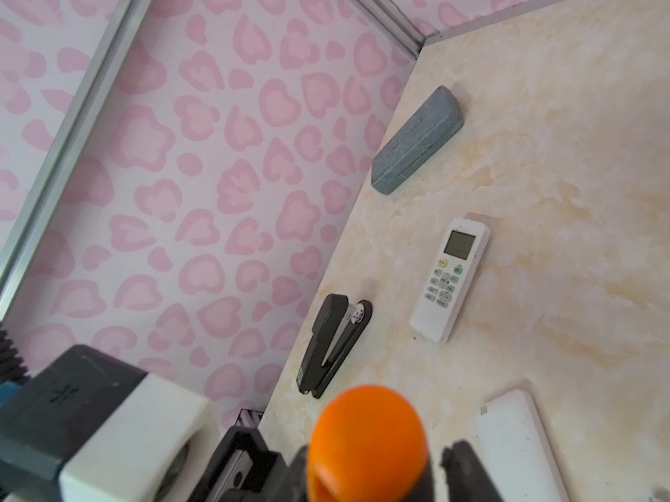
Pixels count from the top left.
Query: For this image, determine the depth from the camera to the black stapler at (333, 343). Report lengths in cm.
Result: From where the picture was taken, the black stapler at (333, 343) is about 53.7 cm away.
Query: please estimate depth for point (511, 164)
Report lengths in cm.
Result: Point (511, 164) lies at roughly 40.9 cm from the camera.
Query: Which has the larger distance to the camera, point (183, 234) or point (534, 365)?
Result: From the camera's viewpoint, the farther of point (183, 234) and point (534, 365) is point (183, 234).
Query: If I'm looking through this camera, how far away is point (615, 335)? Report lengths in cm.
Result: In this image, the depth of point (615, 335) is roughly 26.9 cm.
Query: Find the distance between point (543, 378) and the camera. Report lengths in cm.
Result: Seen from the camera, point (543, 378) lies at a depth of 30.5 cm.
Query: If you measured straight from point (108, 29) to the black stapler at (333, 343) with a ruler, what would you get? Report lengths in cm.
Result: The direct distance between point (108, 29) and the black stapler at (333, 343) works out to 48.1 cm.
